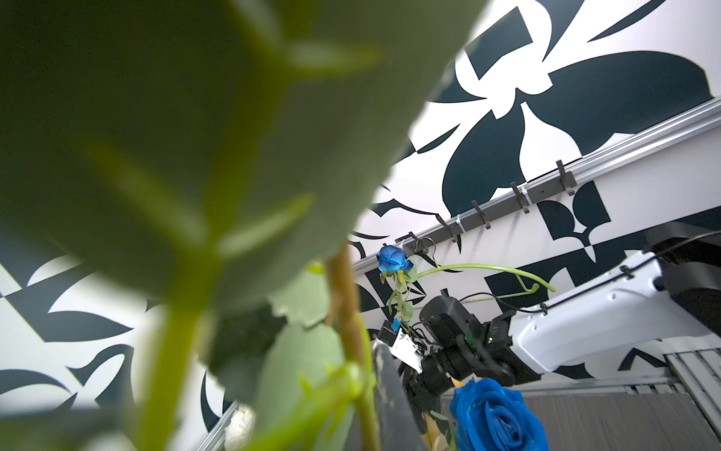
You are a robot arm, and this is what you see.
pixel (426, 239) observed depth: 60.8 cm.
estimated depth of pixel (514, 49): 43.5 cm.
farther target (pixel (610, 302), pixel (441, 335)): Pixel (441, 335).
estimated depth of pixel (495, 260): 60.0 cm.
